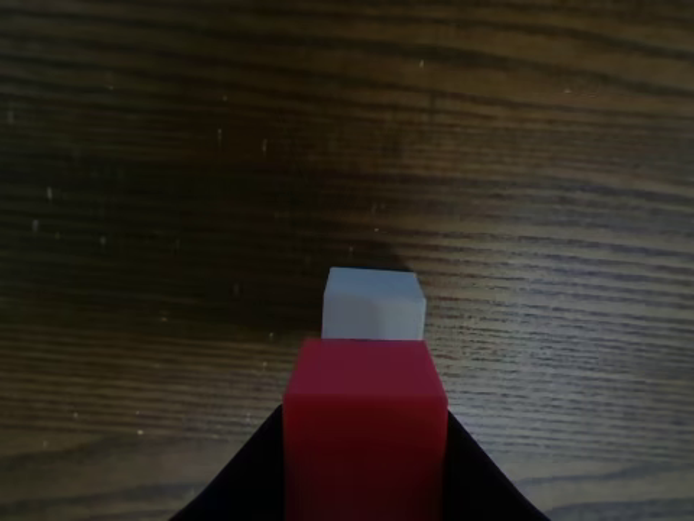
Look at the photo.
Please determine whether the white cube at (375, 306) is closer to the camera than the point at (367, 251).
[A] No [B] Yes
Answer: B
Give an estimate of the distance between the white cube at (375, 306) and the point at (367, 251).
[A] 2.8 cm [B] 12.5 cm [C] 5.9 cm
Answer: A
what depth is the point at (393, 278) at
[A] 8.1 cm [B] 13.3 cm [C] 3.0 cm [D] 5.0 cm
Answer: B
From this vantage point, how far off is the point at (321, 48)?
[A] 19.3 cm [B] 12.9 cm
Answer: B
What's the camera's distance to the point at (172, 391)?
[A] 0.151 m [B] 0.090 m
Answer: A
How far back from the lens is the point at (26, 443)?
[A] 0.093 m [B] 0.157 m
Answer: B
